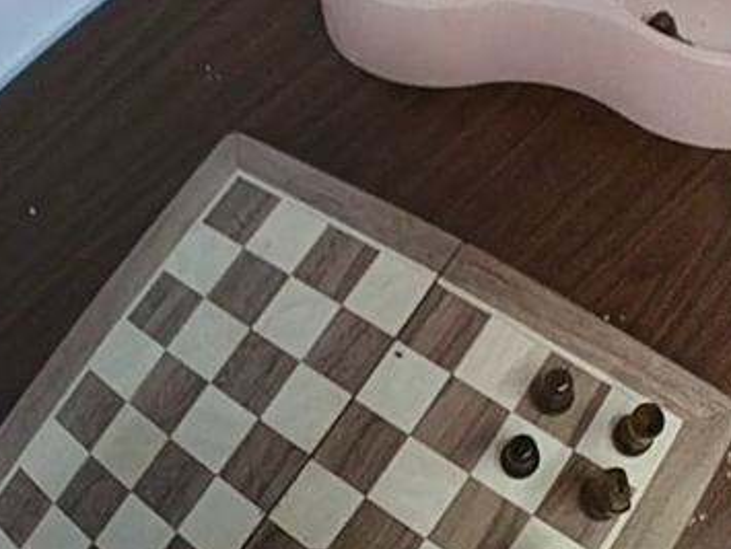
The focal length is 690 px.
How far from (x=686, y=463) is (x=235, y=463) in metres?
0.187

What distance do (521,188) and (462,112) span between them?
58mm

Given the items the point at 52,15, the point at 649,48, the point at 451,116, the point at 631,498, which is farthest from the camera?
the point at 52,15

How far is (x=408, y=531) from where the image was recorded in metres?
0.259

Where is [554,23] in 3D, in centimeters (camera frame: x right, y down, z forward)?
(9.8, -13.0, 33.5)

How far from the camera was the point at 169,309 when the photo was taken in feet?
1.059

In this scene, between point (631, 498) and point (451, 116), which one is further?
point (451, 116)

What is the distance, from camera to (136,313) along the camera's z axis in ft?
1.068

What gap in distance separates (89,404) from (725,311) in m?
0.305

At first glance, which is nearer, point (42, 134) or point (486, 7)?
point (486, 7)

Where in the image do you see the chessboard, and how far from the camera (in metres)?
[256, 399], 0.294 metres

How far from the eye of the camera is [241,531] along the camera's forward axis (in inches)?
10.62

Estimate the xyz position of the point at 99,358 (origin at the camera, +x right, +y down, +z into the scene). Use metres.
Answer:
(-0.129, 0.040, 0.319)

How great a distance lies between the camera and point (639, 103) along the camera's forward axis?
0.337m

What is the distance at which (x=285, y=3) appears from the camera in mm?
438

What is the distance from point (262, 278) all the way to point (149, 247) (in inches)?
2.64

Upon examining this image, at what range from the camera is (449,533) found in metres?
0.256

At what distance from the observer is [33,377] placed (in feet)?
1.151
